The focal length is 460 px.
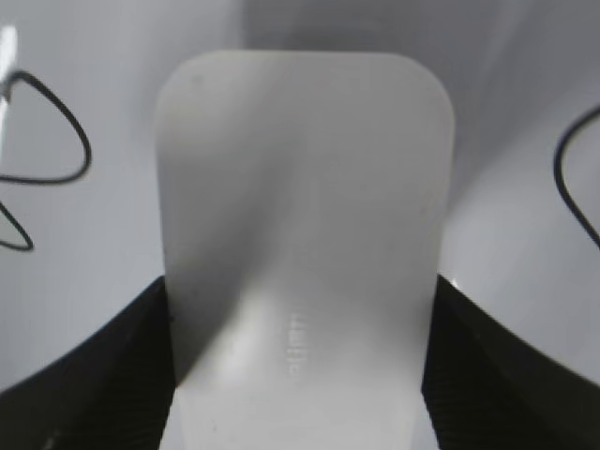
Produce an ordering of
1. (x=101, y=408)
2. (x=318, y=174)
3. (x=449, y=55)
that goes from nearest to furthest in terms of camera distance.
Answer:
(x=101, y=408) < (x=318, y=174) < (x=449, y=55)

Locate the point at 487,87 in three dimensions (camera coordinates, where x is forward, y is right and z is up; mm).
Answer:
(150, 60, 39)

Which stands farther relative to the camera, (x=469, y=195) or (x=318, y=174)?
(x=469, y=195)

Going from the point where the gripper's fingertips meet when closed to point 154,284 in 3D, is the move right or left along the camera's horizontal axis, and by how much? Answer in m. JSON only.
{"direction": "left", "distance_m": 0.034}

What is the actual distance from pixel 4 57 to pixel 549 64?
17.3 centimetres

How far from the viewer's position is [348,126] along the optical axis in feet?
0.318

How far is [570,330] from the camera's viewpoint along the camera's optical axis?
186 millimetres

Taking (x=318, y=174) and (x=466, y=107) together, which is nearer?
(x=318, y=174)

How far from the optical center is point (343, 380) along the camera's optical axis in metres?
0.116

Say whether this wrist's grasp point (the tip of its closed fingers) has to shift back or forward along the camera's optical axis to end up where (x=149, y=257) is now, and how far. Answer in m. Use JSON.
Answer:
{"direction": "forward", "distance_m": 0.063}

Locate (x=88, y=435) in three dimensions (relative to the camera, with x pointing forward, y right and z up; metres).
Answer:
(0.066, -0.031, -0.033)

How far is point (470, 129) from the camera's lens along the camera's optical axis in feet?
0.509

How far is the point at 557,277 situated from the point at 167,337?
14.7 centimetres

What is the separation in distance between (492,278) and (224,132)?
0.129 m

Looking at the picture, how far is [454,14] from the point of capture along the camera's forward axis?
0.139m

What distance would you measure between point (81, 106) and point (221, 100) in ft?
0.275

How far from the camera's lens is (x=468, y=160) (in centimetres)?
16.0

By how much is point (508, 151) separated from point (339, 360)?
3.71 inches

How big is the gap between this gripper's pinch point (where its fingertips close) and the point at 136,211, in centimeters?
8.5

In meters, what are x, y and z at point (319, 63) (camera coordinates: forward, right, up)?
(0.093, 0.003, 0.029)

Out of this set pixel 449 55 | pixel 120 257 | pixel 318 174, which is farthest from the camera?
pixel 120 257

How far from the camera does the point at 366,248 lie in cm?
10.5

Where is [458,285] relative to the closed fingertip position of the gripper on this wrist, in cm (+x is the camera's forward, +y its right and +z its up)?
(6.0, 6.3, -0.5)

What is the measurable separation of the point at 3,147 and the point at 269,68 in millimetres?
122

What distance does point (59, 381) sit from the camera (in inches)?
2.90

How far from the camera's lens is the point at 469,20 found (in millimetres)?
139
